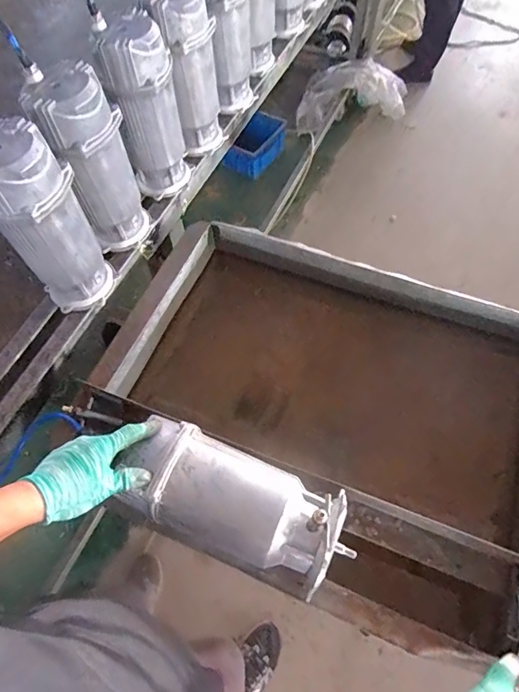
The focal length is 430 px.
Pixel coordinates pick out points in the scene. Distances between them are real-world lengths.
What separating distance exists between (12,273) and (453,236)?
6.169ft

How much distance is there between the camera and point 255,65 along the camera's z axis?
1.158 m

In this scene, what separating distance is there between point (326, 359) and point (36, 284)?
2.203 feet

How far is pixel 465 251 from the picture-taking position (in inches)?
79.31

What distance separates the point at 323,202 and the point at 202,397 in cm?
147.5

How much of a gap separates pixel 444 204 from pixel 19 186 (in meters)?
2.027

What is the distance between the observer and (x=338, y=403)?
100.5 centimetres

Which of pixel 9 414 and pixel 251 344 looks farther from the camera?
pixel 251 344

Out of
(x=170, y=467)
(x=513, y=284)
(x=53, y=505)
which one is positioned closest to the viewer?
(x=53, y=505)

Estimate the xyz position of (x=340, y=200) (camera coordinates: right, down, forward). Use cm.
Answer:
(40.6, -72.5, 216.6)

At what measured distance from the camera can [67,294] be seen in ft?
2.703

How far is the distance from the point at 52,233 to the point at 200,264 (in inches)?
13.50

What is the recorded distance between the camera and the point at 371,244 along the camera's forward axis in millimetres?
2049

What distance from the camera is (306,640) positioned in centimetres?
131.9

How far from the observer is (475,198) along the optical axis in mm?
2147

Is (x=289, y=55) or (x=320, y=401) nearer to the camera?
(x=320, y=401)

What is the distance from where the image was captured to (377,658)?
1.206m

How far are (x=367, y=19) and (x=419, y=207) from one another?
985mm

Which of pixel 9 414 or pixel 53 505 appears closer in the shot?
pixel 53 505

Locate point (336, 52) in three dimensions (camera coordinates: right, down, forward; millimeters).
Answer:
(428, -1634, 2458)

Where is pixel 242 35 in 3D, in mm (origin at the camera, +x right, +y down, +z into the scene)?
(-38, -690, 977)

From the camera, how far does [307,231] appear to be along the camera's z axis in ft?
6.677

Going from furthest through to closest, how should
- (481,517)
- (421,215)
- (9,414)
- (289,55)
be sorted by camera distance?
(421,215) > (289,55) > (481,517) > (9,414)
